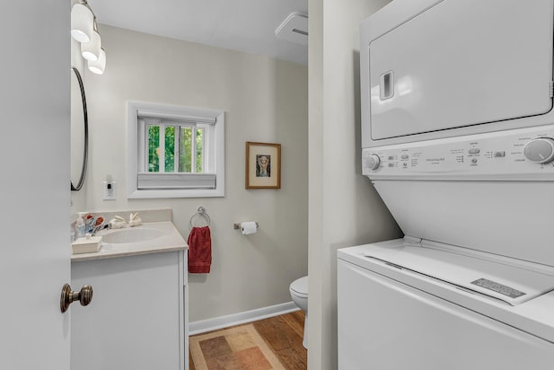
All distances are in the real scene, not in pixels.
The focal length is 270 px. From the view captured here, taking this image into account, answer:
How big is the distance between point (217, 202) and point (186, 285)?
96 cm

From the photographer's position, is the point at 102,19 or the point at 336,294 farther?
the point at 102,19

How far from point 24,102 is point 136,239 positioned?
157cm

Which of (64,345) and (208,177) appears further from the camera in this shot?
(208,177)

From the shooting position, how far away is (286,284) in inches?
105

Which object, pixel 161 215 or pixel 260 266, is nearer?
pixel 161 215

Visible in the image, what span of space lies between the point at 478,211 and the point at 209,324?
219 centimetres

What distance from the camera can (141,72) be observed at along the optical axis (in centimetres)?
210

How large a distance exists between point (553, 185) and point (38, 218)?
1185mm

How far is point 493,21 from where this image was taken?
0.74m

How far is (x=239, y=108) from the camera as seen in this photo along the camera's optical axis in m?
2.43

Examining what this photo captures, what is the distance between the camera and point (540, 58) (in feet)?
2.16

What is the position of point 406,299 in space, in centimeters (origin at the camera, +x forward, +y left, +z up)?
(81, -38, -34)

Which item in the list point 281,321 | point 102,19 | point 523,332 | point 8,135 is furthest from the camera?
point 281,321

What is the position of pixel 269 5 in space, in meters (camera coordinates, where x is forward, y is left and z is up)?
(1.81, 0.05, 1.21)

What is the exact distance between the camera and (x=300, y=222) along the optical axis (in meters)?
2.73

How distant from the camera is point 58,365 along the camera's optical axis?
0.68 meters

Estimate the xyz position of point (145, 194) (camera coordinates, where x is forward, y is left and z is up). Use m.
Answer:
(2.12, 1.03, -0.07)

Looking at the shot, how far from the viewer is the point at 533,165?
680 mm

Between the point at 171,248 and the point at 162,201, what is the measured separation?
886 mm

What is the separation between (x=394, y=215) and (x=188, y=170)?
177cm

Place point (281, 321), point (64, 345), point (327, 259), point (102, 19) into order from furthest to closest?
point (281, 321)
point (102, 19)
point (327, 259)
point (64, 345)

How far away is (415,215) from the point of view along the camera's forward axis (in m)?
1.09
